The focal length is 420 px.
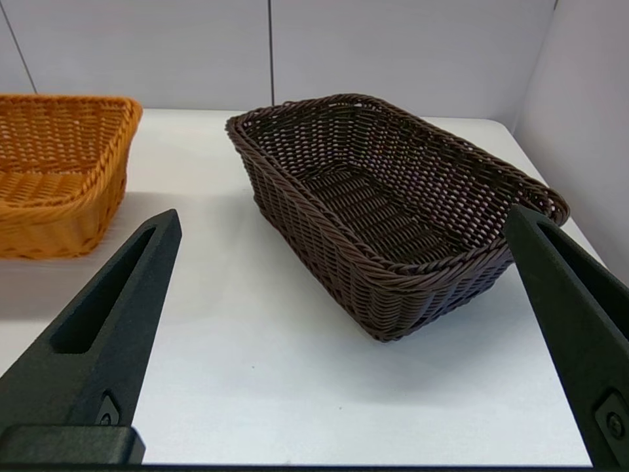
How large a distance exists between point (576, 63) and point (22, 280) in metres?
0.642

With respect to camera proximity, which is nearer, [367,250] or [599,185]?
[367,250]

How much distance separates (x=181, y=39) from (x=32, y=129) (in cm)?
25.2

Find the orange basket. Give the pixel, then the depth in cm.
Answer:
[0,163], 47.4 cm

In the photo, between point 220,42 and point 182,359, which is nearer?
point 182,359

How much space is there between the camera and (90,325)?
85 mm

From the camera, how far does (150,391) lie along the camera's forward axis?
0.956 feet

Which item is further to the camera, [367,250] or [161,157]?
[161,157]

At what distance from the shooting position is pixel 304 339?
0.329 m

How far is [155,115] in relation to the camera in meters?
0.661

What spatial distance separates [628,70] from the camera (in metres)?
0.429

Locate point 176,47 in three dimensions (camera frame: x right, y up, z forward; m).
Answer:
(-0.202, 0.275, 0.612)

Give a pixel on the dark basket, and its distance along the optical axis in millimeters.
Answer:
(393, 209), 457 millimeters

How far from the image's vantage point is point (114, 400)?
79mm

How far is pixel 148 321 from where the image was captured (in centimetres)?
9.6

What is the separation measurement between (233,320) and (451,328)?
17.5 centimetres

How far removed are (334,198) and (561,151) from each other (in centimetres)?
30.2

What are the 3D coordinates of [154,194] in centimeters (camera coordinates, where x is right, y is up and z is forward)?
(-18.5, 4.8, 48.6)

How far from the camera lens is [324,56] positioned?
611mm
